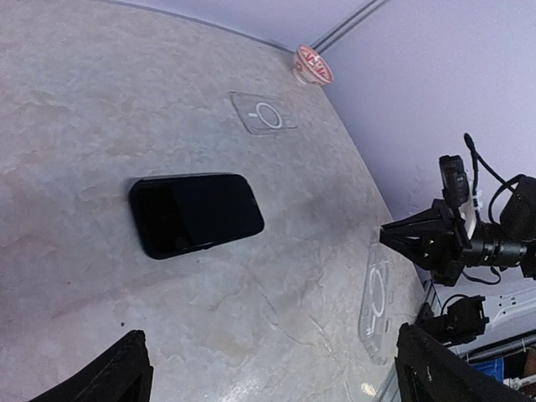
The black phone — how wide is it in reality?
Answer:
7.6 centimetres
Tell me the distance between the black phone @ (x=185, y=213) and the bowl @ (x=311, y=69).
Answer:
47.5 centimetres
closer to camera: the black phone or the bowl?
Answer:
the black phone
